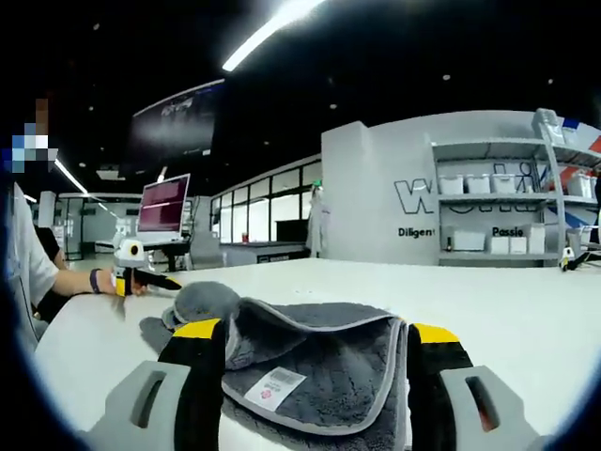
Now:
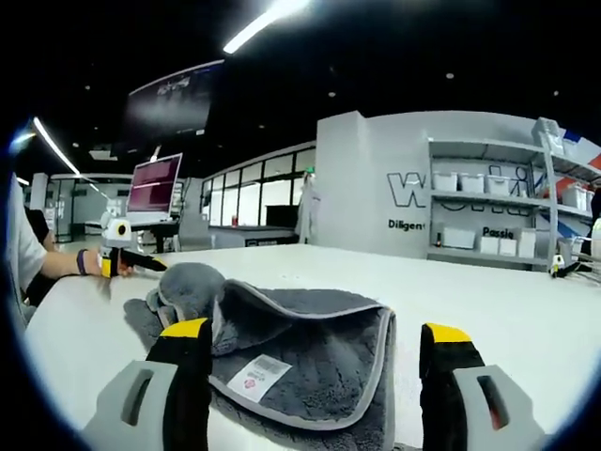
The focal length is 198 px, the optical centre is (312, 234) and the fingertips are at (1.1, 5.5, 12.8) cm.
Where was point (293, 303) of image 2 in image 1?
[306, 318]
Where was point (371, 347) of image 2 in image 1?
[383, 355]
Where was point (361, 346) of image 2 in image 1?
[373, 355]
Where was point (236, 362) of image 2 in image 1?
[252, 374]
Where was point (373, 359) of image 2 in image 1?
[384, 367]
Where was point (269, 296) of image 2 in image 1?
[283, 312]
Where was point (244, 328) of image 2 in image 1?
[260, 343]
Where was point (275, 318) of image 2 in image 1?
[289, 332]
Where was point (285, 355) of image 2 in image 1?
[299, 367]
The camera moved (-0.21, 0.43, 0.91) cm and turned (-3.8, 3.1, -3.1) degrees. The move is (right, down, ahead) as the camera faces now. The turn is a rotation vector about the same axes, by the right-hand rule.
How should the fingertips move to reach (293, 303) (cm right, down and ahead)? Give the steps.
In image 1: (306, 318)
Lens distortion: small
Without the rotation = (306, 318) rotated by (3.8, -3.1, 3.1) degrees = (291, 302)
Shift in x = 291 - 293 = -2 px, too small to triangulate
Depth: about 18.3 cm
Right of the camera: about -1.8 cm
Down from the camera: about 6.8 cm
Offset = (right, down, depth) - fingertips = (-1.8, 6.8, 18.3) - (1.1, 5.5, 12.8) = (-2.9, 1.3, 5.5) cm
Is that point where the fingertips would close? no
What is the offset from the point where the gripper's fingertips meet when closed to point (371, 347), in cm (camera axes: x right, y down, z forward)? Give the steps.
In image 1: (383, 355)
Lens distortion: too large to triangulate
Depth: about 16.1 cm
Right of the camera: about 5.6 cm
Down from the camera: about 10.8 cm
Offset = (right, down, depth) - fingertips = (5.6, 10.8, 16.1) - (1.1, 5.5, 12.8) = (4.5, 5.3, 3.3) cm
Is that point where the fingertips would close? no
